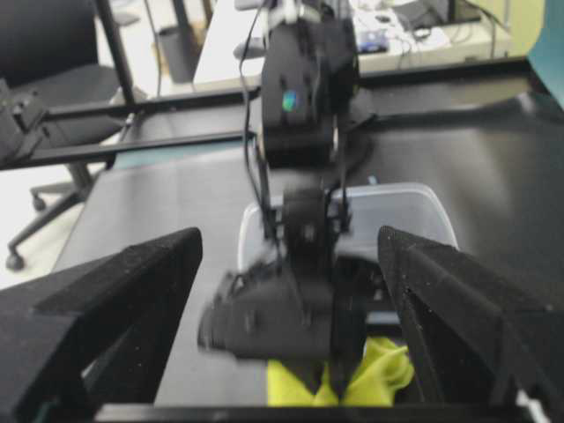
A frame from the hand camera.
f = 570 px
<question>Which is at less depth: the surface at x=515, y=409 or the surface at x=125, y=314?</question>
<answer>The surface at x=515, y=409</answer>
<question>How far back from the lens is the surface at x=385, y=133?</question>
<answer>30.4 inches</answer>
<question>how far between the surface at x=385, y=133 and the surface at x=508, y=327</question>
<answer>28.1 inches</answer>
<question>Say the depth of the surface at x=78, y=89.</question>
<answer>63.1 inches</answer>
